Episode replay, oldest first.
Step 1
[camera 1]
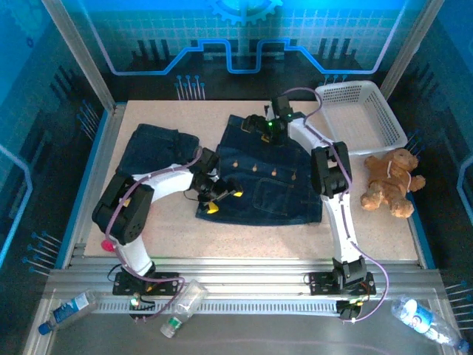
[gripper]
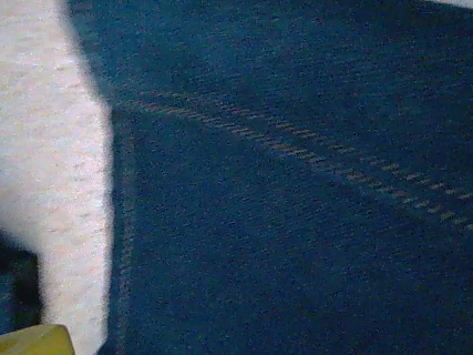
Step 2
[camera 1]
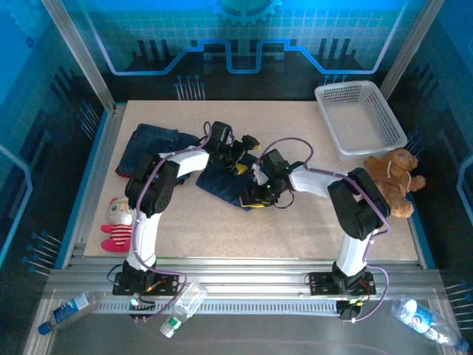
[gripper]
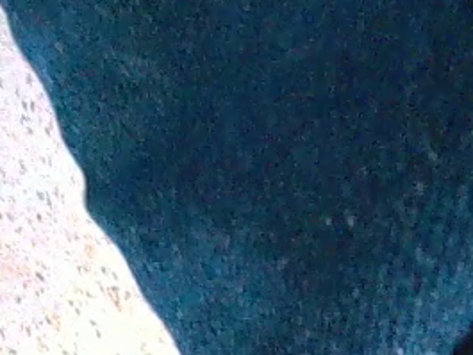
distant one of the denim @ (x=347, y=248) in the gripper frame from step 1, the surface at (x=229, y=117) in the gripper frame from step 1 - The surface at (x=229, y=117) in the gripper frame from step 1.
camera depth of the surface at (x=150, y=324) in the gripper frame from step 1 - 185 mm.
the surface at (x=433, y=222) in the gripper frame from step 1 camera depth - 94 mm.
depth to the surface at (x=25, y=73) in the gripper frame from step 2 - 184 mm.
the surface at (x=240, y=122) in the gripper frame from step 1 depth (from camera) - 135 mm.
